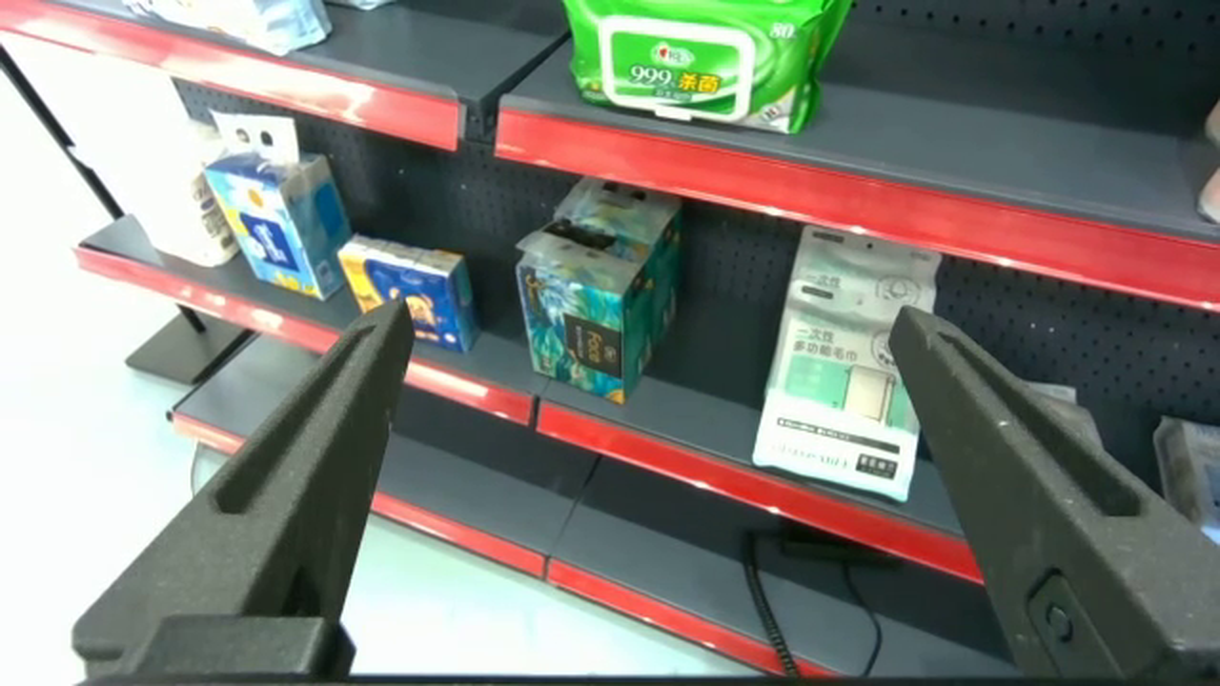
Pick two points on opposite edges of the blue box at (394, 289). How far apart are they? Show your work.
True size ≈ 15.1 cm
Endpoints: (350, 281), (471, 305)
Apparent size = √((471 - 350)² + (305 - 281)²) = 123 px
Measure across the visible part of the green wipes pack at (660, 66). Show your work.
True size ≈ 18.1 cm
Endpoints: (572, 66), (820, 66)
Apparent size = 820 - 572 = 248 px
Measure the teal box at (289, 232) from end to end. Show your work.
True size ≈ 18.5 cm
Endpoints: (263, 158), (312, 296)
Apparent size = √((312 - 263)² + (296 - 158)²) = 146 px
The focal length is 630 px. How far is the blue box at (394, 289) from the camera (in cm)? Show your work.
Depth = focal length · true size / apparent size = 630 · 15.1 / 123 = 77.3 cm
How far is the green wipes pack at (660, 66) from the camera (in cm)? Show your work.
Depth = focal length · true size / apparent size = 630 · 18.1 / 248 = 46.0 cm
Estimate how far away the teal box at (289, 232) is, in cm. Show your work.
Depth = focal length · true size / apparent size = 630 · 18.5 / 146 = 79.8 cm
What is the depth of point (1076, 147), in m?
0.459
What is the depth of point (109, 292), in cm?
145.9
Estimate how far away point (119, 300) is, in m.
1.438
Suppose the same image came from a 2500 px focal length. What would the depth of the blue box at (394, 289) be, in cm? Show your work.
Depth = focal length · true size / apparent size = 2500 · 15.1 / 123 = 306.9 cm
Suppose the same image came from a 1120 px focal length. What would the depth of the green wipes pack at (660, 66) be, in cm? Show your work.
Depth = focal length · true size / apparent size = 1120 · 18.1 / 248 = 81.7 cm
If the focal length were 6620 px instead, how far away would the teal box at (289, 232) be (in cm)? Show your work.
Depth = focal length · true size / apparent size = 6620 · 18.5 / 146 = 838.8 cm
